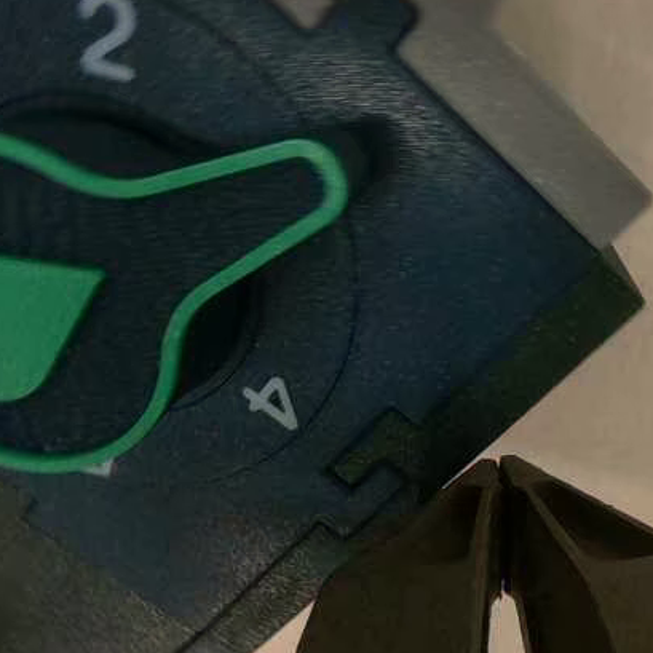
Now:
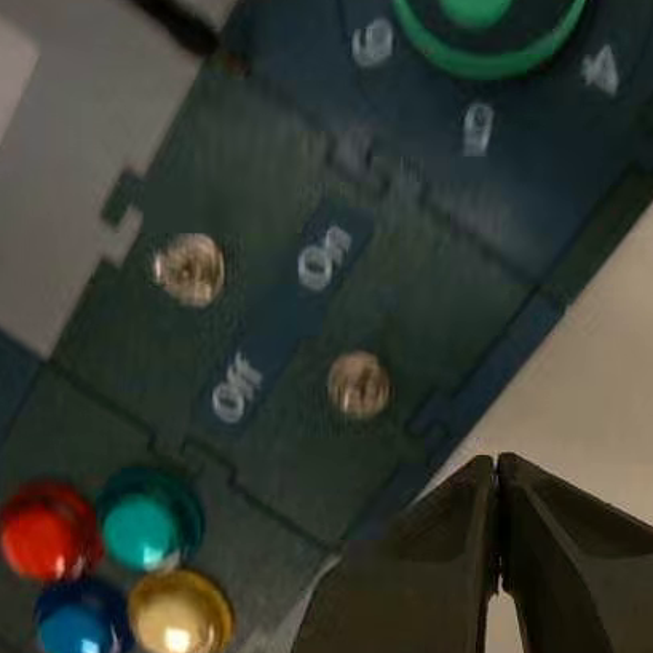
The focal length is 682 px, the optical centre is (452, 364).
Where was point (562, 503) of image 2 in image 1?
on the gripper
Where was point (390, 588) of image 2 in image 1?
on the gripper
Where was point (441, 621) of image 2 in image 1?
on the gripper
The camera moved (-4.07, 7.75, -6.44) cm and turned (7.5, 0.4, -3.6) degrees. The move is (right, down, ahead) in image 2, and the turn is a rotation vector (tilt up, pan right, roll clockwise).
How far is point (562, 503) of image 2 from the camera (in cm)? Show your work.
In image 1: it moves with the camera, so can't triangulate
Estimated depth: about 10.9 cm
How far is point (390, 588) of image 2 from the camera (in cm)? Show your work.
In image 1: it moves with the camera, so can't triangulate
Estimated depth: about 8.1 cm
